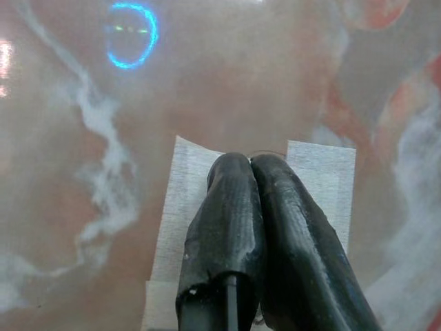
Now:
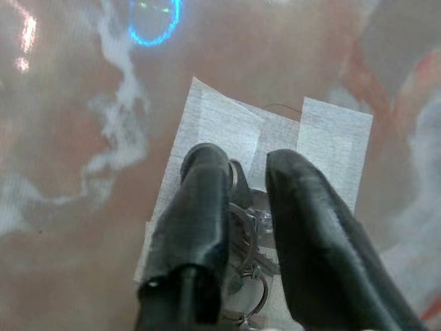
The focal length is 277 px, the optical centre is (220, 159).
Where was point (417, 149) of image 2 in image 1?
[401, 176]
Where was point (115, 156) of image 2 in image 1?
[108, 221]
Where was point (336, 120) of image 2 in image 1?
[320, 158]
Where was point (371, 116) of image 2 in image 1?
[354, 149]
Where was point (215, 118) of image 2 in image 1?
[202, 173]
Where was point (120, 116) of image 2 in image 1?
[109, 182]
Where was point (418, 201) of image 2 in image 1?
[408, 224]
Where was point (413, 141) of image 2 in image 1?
[396, 167]
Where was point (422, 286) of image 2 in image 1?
[421, 305]
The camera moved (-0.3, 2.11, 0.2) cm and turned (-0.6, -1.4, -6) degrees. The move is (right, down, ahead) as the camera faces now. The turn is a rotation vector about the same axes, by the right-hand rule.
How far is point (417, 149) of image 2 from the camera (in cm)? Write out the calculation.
Same point in image 1: (401, 176)
Lens distortion: small
With the camera's turn undone = (401, 176) rotated by (0.6, 1.4, 6) degrees = (408, 193)
Shift in y = 193 - 149 = 44 px
Pixels from centre = 193 - 159 = 34 px
Depth = (focal length × move down - pixels from centre × move ahead) / shift = (277 × 2.11 - 34 × 0.2) / 44 = (584.47 - 6.8) / 44 = 577.67 / 44 = 13.1 cm
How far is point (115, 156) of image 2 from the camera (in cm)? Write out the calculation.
Same point in image 1: (108, 221)
Lens distortion: small
With the camera's turn undone = (108, 221) rotated by (0.6, 1.4, 6) degrees = (110, 206)
Shift in y = 206 - 156 = 50 px
Pixels from centre = 206 - 159 = 47 px
Depth = (focal length × move down - pixels from centre × move ahead) / shift = (277 × 2.11 - 47 × 0.2) / 50 = (584.47 - 9.4) / 50 = 575.07 / 50 = 11.5 cm
